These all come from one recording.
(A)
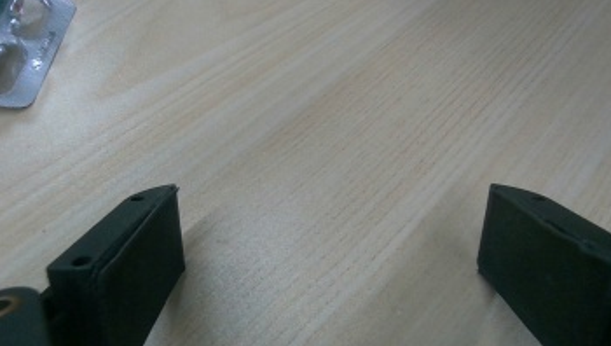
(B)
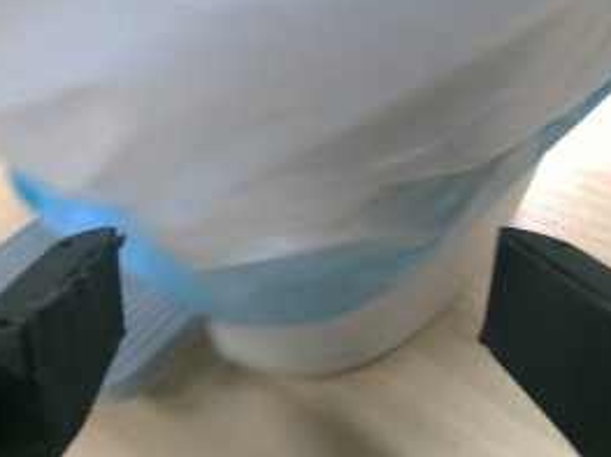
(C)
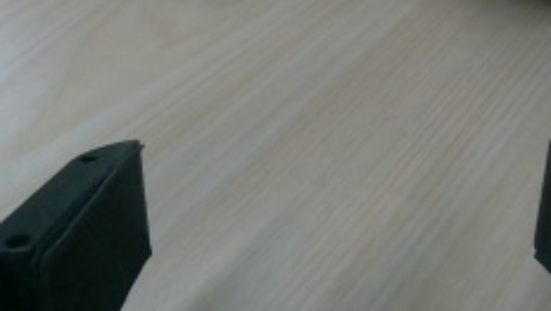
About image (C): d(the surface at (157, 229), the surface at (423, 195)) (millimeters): 72
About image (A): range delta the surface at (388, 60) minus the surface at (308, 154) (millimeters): 22
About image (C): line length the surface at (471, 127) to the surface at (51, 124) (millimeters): 127
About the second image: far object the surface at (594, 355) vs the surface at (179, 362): surface at (179, 362)
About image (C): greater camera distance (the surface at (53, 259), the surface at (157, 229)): surface at (157, 229)
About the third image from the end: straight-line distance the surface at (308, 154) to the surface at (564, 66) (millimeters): 104
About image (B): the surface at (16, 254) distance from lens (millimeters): 136
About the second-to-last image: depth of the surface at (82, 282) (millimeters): 73
